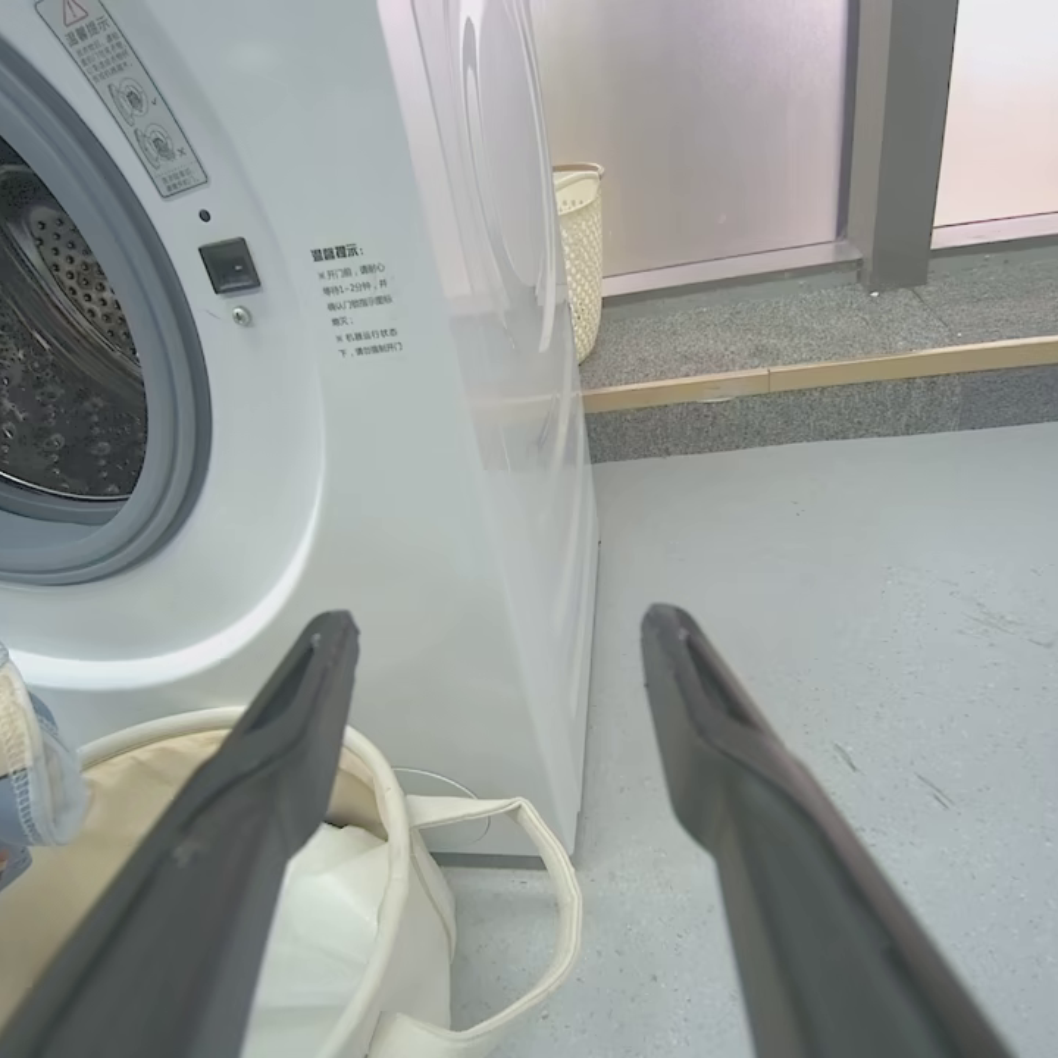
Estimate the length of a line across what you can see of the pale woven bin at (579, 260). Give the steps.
True span ≈ 26.4 cm
Endpoints: (577, 164), (582, 358)
Apparent span = √((582 - 577)² + (358 - 164)²) = 194 px
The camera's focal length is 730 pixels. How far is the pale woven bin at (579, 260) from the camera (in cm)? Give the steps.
Distance = focal length × true span / apparent span = 730 × 26.4 / 194 = 99.3 cm
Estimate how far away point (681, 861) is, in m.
0.572
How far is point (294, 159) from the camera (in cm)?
28.1
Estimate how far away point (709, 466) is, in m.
1.042
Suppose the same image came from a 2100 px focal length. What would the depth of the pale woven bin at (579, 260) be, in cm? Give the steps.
Distance = focal length × true span / apparent span = 2100 × 26.4 / 194 = 285.8 cm
